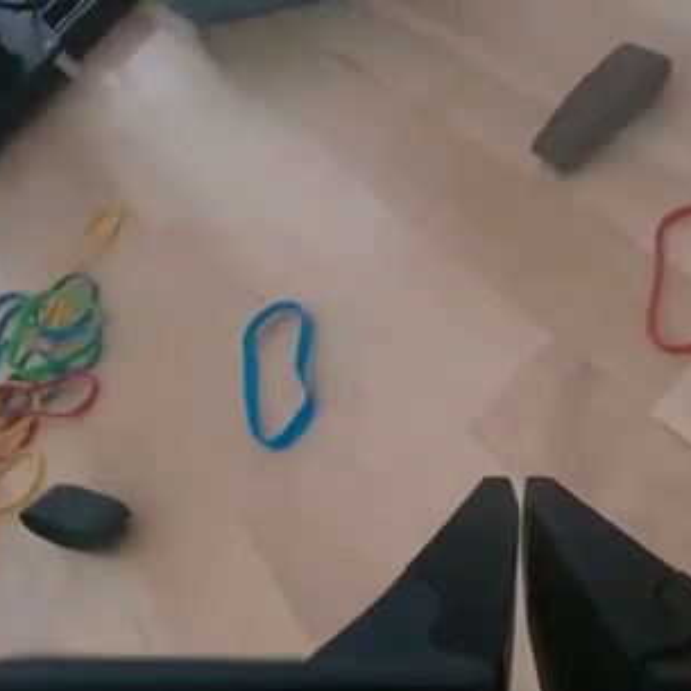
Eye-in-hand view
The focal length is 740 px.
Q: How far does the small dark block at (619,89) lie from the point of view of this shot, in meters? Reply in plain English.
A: From the viewpoint of this photo, the small dark block at (619,89) is 0.292 meters away.
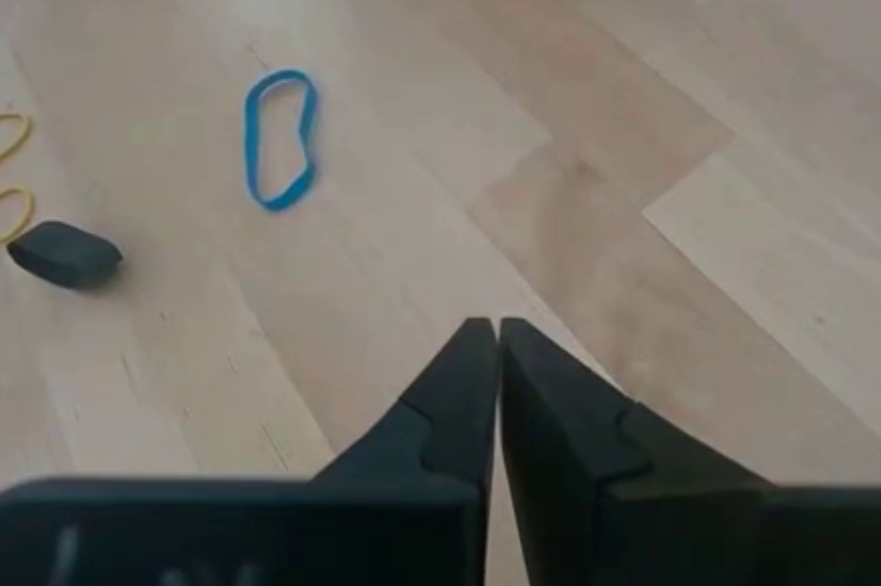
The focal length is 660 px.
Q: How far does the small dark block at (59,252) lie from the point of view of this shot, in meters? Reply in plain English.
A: From the viewpoint of this photo, the small dark block at (59,252) is 0.287 meters away.
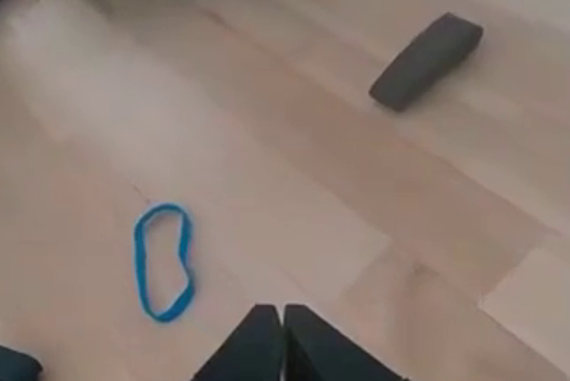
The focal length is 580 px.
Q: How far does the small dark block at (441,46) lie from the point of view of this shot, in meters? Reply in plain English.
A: From the viewpoint of this photo, the small dark block at (441,46) is 0.295 meters away.
